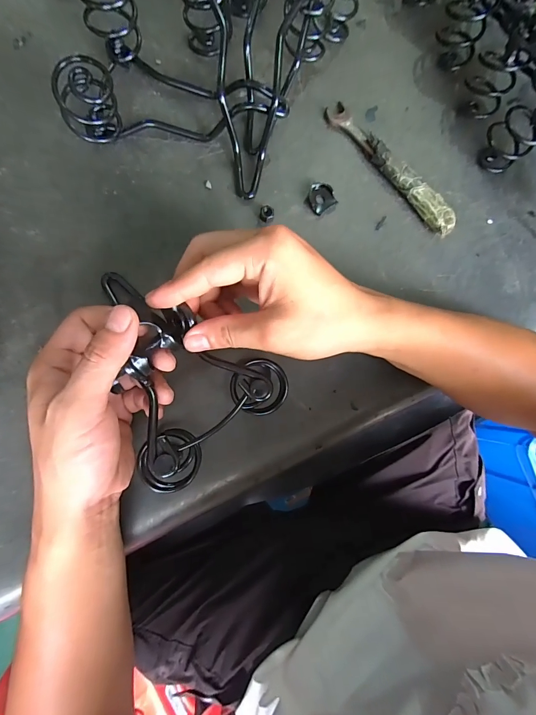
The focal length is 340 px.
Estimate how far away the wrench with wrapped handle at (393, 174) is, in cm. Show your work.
Endpoints: (333, 106), (452, 230)
True size ≈ 17.0 cm
Apparent size = √((452 - 333)² + (230 - 106)²) = 172 px
Depth = focal length · true size / apparent size = 340 · 17.0 / 172 = 33.6 cm
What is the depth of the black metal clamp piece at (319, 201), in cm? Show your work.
Endpoints: (311, 184), (329, 210)
True size ≈ 3.0 cm
Apparent size = √((329 - 311)² + (210 - 184)²) = 32 px
Depth = focal length · true size / apparent size = 340 · 3.0 / 32 = 31.9 cm
